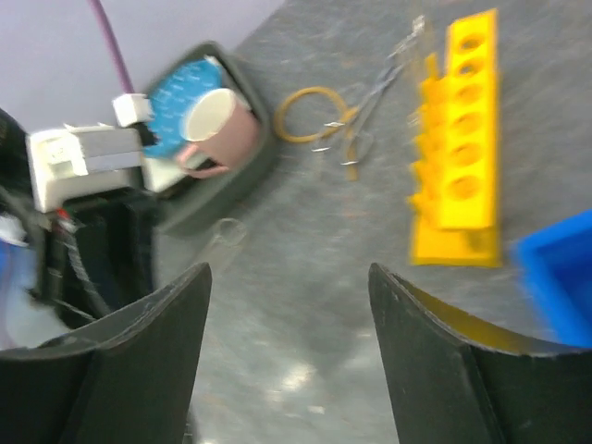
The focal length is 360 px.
> To get the yellow holed rack at [455, 199] more centred, should the arm rotate the camera a bit right?
yes
> Which direction, left or right, do you sweep the cream mug at [220, 129] to get it farther from the gripper, as the camera sees it?
left
